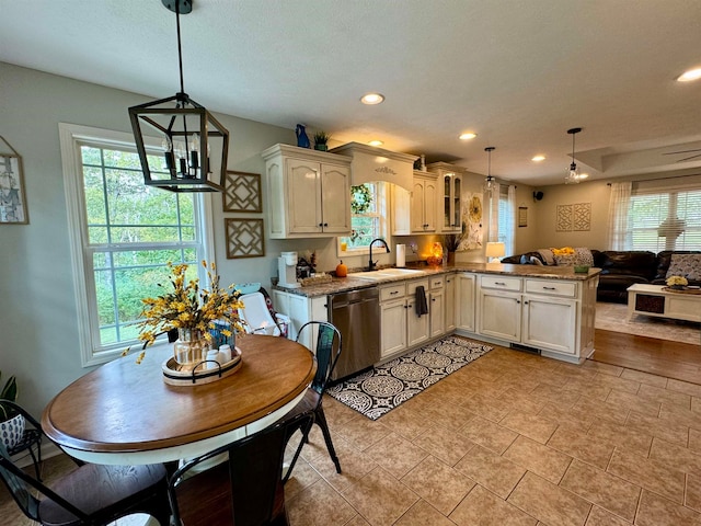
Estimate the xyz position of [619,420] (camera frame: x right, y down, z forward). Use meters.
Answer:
(1.98, 1.16, 2.39)

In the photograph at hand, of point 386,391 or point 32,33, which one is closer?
point 32,33

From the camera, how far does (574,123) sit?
10.7 feet

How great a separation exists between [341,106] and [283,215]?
1065 millimetres

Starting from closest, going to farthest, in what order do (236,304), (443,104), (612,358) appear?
(236,304), (443,104), (612,358)

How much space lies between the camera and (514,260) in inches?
250

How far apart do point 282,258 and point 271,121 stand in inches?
51.4

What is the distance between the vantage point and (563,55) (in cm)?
199

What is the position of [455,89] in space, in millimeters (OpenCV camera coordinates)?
(791, -1313, 2447)

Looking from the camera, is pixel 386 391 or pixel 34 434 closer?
pixel 34 434

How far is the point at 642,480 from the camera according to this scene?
5.95ft

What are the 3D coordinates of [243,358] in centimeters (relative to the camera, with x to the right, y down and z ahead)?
(-57, 51, 172)

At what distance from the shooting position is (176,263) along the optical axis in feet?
8.98

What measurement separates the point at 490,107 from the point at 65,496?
3.59m

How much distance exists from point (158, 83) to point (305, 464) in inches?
109

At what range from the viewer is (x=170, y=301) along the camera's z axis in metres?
1.46

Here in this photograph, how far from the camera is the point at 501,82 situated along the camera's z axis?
7.71 feet

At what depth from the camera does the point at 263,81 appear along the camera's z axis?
89.9 inches

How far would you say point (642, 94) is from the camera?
8.57ft

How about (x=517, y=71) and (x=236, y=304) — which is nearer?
(x=236, y=304)

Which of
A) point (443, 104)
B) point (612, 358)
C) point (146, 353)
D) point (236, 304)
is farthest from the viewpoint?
point (612, 358)

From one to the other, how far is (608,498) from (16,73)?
421 cm

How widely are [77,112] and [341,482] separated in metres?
2.96
